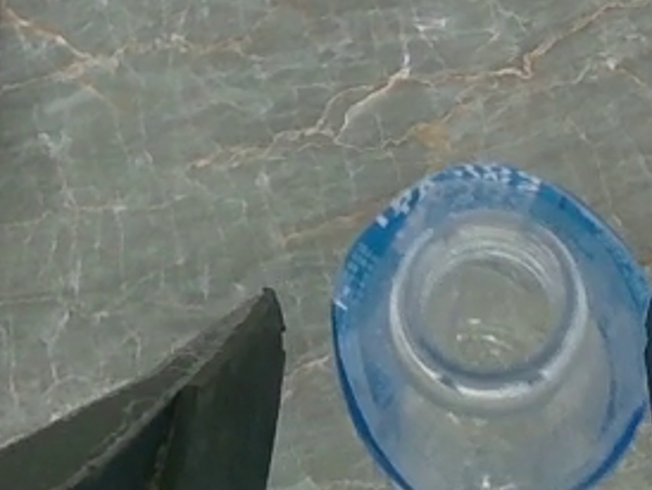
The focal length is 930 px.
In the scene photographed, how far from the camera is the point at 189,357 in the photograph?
123 millimetres

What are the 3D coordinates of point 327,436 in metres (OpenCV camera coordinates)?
(0.001, 0.067, 0.334)

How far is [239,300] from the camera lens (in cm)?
35.1

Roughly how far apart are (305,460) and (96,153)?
5.60 inches

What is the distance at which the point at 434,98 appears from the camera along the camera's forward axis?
1.182 feet

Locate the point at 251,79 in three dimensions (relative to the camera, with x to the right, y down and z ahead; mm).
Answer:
(-29, -65, 373)

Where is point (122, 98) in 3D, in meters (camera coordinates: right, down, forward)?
(-0.078, -0.058, 0.378)

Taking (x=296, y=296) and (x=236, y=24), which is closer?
(x=296, y=296)

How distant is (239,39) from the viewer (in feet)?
1.240

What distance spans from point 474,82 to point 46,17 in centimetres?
17.5

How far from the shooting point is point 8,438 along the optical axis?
349 mm

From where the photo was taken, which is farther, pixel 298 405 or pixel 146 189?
pixel 146 189

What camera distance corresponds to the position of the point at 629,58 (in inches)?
13.93

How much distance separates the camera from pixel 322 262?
350mm

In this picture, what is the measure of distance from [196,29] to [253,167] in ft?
0.211

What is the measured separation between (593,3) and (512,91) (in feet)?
0.170

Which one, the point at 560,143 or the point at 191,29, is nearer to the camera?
the point at 560,143

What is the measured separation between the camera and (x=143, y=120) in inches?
14.74

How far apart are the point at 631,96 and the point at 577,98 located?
0.022 meters

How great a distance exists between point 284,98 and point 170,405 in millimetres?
274

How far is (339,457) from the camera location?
33.1cm
